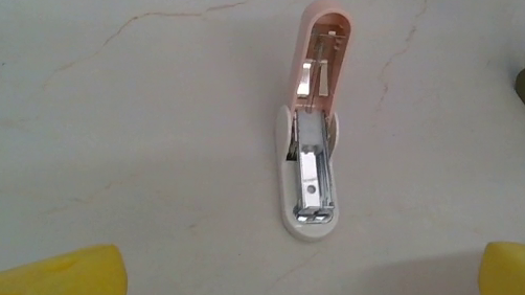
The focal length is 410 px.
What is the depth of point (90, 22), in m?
0.232
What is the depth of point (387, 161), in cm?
23.2
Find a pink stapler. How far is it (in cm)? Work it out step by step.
Pixel: (307, 125)
Edge pixels: (302, 238), (318, 0)
Span in the image = sqrt((318 - 302)^2 + (238 - 0)^2) = 239 px
Physical span ≈ 11.0 cm
Depth = focal length * physical span / span in the image = 410 * 11.0 / 239 = 18.9 cm
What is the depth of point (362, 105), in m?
0.250
